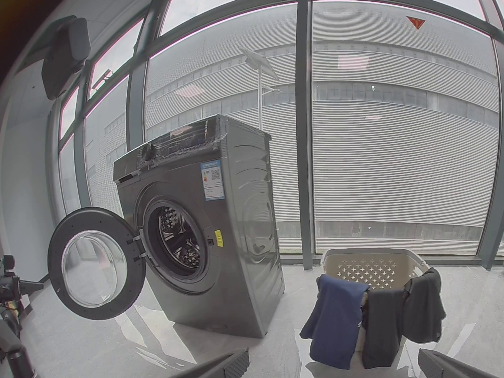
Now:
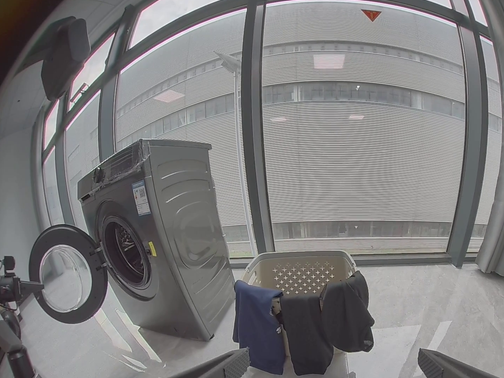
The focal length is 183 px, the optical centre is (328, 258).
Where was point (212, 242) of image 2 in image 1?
[269, 236]
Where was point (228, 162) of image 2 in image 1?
[274, 156]
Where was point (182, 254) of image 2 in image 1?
[248, 246]
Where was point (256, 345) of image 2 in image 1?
[337, 339]
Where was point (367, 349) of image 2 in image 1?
[437, 340]
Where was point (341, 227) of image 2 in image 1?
[382, 227]
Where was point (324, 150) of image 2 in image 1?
[372, 151]
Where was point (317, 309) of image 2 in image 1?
[400, 302]
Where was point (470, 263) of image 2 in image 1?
[498, 266]
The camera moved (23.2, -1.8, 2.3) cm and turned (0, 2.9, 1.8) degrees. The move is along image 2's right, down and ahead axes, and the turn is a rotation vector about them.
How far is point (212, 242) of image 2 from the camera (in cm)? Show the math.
Match in image 1: (269, 236)
Lens distortion: too large to triangulate
Estimated depth ≈ 76.3 cm
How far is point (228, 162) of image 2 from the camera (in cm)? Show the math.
Match in image 1: (274, 156)
Lens distortion: too large to triangulate
Estimated depth ≈ 102.9 cm
